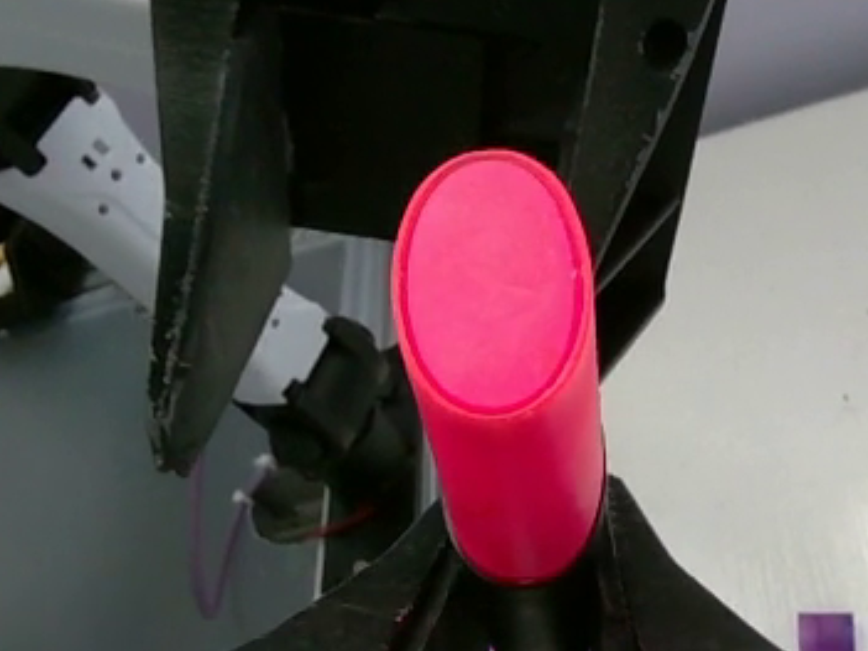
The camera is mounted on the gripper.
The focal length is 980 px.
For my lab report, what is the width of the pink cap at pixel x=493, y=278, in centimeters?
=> 1.6 centimeters wide.
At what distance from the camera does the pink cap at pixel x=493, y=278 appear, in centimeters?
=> Roughly 8.1 centimeters.
